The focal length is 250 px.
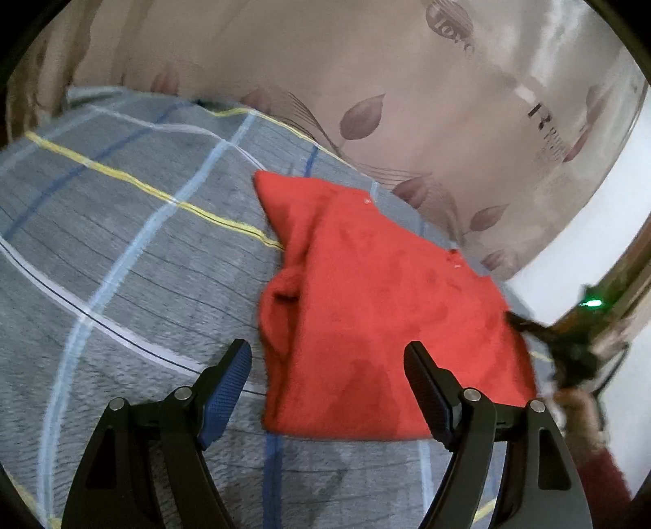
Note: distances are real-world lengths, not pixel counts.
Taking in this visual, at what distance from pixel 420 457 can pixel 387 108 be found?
1.342 ft

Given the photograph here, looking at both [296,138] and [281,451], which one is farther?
[296,138]

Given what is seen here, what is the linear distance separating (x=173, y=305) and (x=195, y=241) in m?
0.05

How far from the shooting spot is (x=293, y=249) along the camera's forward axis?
0.17m

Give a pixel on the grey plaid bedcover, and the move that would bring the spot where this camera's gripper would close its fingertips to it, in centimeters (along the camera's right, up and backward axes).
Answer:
(134,252), offset (-11.5, 4.8, 1.3)

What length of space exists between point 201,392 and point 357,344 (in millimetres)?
99

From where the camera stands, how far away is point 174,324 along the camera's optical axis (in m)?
0.11

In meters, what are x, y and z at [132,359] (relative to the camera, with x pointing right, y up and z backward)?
(-0.090, -0.039, -0.086)

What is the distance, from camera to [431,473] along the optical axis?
0.12 metres

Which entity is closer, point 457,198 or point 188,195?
point 188,195

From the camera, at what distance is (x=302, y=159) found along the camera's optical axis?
0.999 ft

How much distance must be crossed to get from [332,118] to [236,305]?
312mm

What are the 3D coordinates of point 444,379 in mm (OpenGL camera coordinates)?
(44, -39, -80)

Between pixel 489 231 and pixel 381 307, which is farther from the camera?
pixel 489 231

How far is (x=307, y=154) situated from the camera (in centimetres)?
31.3

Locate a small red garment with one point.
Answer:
[378, 309]

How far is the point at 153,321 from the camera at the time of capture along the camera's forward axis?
0.10m

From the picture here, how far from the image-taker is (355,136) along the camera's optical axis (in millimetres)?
340

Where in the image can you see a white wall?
(602,228)

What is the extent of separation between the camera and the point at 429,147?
0.33 m
